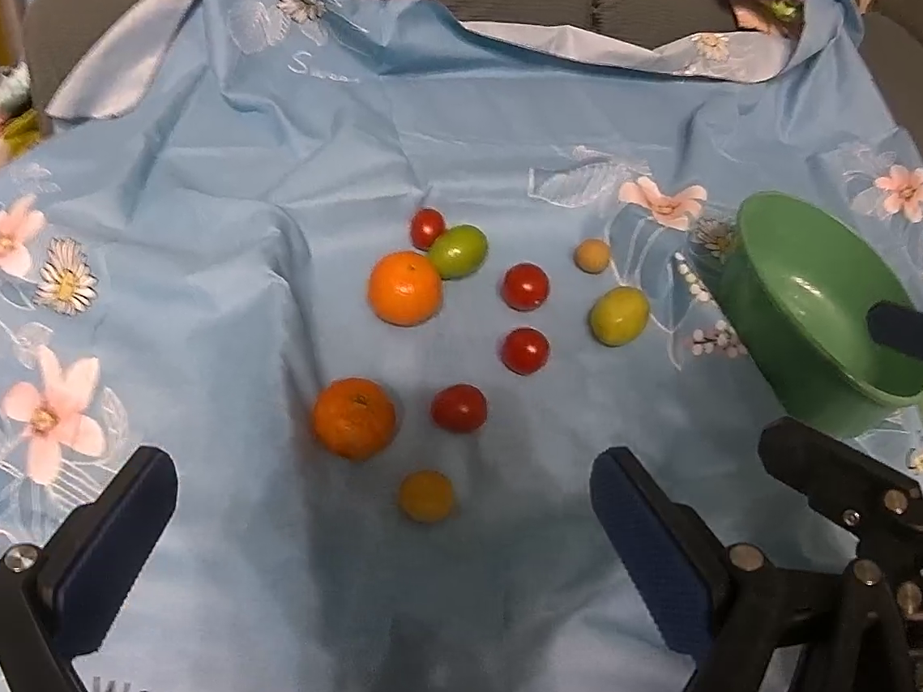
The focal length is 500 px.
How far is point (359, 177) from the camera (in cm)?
36.3
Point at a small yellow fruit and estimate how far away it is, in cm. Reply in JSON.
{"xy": [426, 495], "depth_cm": 22.2}
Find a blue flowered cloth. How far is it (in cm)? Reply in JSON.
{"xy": [314, 659], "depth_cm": 17.6}
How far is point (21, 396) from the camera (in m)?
0.25
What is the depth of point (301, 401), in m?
0.25
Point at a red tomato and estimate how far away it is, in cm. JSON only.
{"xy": [458, 407], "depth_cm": 25.2}
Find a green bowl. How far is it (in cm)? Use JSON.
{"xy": [800, 283], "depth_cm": 32.8}
